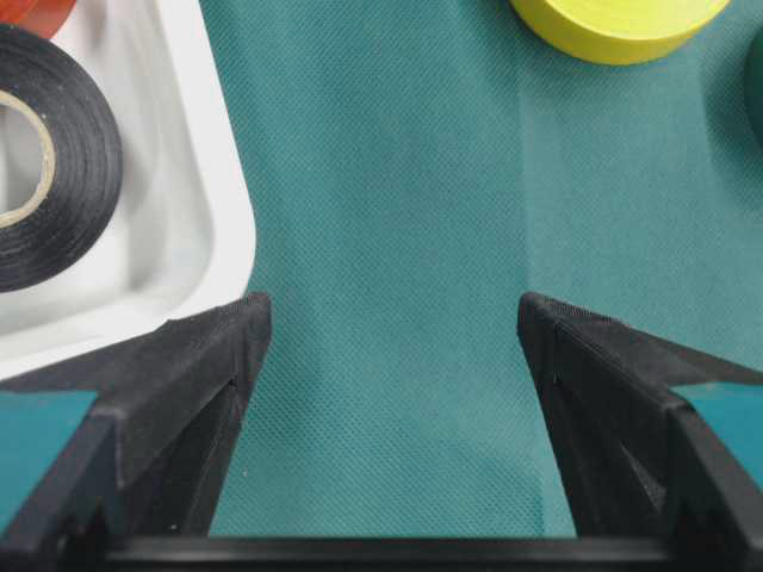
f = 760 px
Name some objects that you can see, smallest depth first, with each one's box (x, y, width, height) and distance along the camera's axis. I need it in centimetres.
black tape roll: [0, 25, 122, 267], 19.6 cm
white plastic tray: [0, 0, 255, 379], 21.5 cm
yellow tape roll: [511, 0, 219, 64], 21.5 cm

